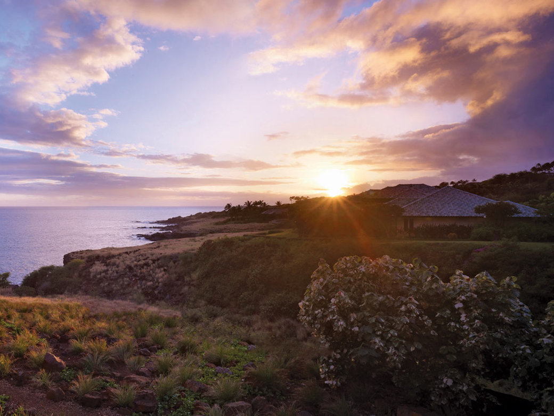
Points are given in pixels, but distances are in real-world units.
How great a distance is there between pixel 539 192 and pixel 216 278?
199ft

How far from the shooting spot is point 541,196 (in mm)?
28679

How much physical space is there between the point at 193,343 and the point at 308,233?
20755 millimetres

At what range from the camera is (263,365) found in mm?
9465

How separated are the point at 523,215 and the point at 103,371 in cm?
3396

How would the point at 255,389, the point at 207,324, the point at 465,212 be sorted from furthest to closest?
the point at 465,212
the point at 207,324
the point at 255,389

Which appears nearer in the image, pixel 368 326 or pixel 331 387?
pixel 368 326

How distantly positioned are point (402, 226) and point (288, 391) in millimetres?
27287

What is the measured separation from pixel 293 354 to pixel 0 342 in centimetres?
962

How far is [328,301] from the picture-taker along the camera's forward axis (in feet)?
26.8

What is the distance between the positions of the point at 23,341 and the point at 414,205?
33401mm

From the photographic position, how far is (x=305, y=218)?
32.0 m

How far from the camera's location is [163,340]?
1204 centimetres

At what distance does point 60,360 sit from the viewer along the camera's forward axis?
28.3 ft

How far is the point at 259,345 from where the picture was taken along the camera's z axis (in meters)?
13.3

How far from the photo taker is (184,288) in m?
28.2

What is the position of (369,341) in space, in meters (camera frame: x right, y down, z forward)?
(2.17, 3.12, 7.30)

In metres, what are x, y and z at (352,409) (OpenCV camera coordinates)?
(1.90, 5.03, 7.77)

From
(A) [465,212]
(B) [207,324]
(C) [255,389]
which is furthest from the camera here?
(A) [465,212]

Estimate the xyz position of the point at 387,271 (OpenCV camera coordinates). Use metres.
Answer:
(2.81, 1.62, 7.96)

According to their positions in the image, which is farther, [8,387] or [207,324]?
[207,324]

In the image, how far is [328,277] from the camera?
27.1 ft

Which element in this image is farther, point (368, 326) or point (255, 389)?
point (255, 389)
